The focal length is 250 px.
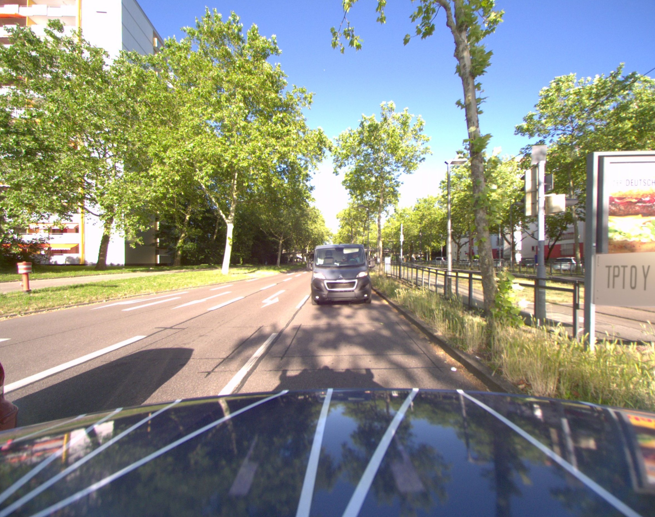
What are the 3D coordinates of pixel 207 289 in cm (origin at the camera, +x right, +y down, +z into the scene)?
(-763, 194, 1598)

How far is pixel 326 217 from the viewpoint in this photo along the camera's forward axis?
65818 millimetres

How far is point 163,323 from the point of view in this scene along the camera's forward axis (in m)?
7.42

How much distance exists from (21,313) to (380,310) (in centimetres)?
1159

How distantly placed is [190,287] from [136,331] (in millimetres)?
9723

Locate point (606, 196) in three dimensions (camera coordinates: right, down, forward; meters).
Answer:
(3.46, -0.77, 3.11)

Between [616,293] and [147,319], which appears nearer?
[616,293]

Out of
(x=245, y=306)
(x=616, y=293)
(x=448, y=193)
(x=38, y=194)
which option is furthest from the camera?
(x=38, y=194)

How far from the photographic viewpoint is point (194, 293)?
14019 millimetres

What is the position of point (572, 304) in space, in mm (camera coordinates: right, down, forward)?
(3417, 641, 3486)

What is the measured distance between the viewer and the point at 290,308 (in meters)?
9.07

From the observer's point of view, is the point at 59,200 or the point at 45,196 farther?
the point at 59,200

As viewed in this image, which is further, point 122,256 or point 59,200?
point 122,256

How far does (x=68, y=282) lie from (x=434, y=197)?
42.6 metres

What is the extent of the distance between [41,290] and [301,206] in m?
19.5

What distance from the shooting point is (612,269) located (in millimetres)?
3145

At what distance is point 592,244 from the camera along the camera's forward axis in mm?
3223

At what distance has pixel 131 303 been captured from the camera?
10.9m

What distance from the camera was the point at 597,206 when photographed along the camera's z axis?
3.22 metres

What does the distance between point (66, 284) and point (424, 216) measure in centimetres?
4012

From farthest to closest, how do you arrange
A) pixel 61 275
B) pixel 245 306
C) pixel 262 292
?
pixel 61 275, pixel 262 292, pixel 245 306

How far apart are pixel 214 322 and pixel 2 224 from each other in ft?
56.0

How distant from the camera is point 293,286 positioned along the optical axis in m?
16.6
